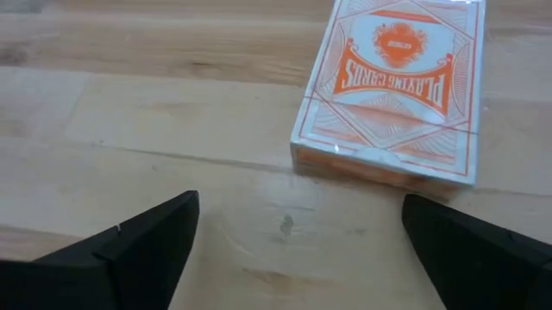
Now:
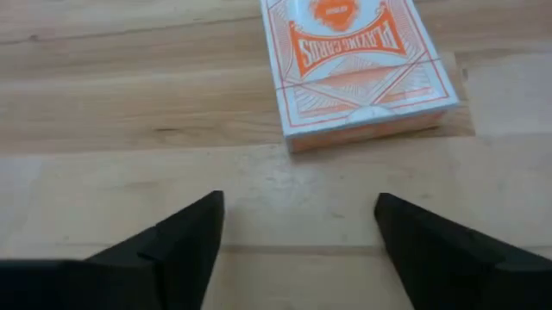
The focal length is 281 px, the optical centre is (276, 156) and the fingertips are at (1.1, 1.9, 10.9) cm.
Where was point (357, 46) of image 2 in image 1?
[401, 87]
